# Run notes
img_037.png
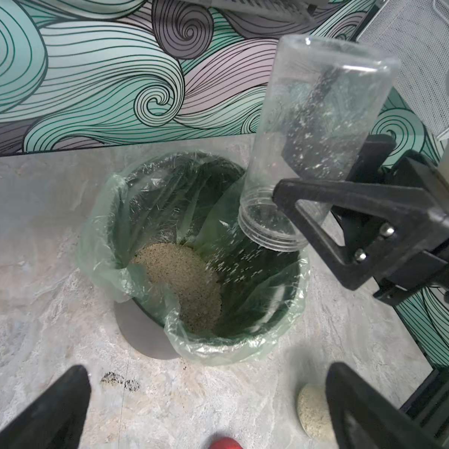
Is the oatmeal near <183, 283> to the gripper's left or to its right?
left
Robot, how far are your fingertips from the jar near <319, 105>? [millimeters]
132 millimeters
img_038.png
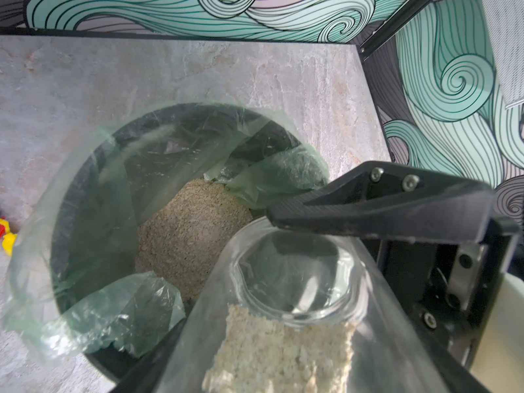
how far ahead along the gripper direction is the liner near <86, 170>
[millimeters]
57 millimeters
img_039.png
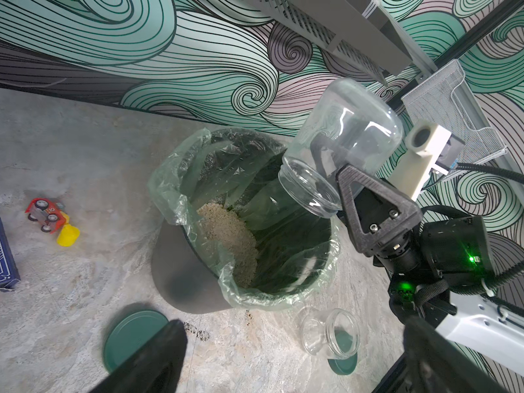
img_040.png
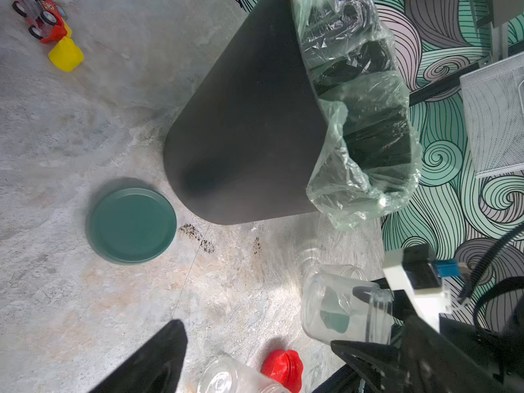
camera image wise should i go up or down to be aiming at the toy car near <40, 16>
up
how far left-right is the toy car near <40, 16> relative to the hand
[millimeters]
left by 245 millimeters
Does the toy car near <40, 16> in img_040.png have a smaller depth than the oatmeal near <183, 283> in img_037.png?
yep
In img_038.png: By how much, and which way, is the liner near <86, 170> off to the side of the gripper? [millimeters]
left by 118 millimeters
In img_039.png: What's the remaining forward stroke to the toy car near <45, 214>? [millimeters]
203 millimeters
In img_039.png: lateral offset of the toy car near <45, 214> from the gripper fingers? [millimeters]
left by 348 millimeters
